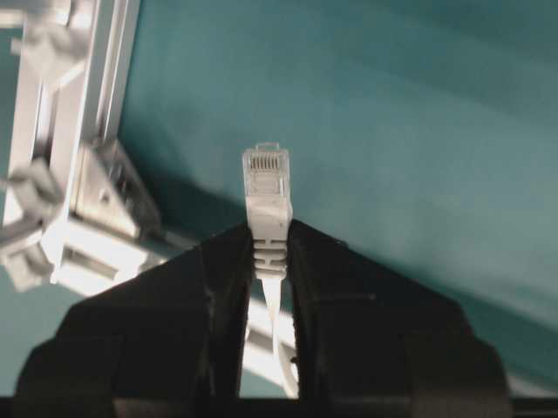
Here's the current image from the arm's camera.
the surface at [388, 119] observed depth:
20.9 cm.
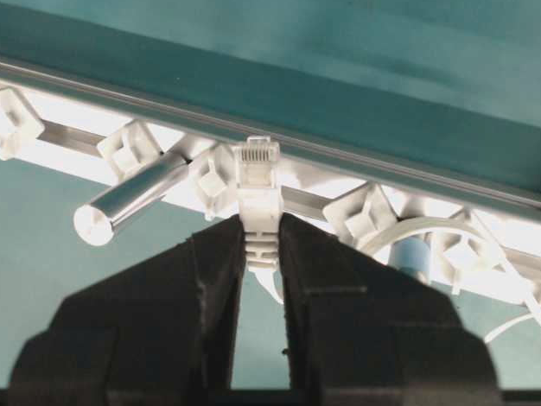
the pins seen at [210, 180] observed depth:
19.0 cm.
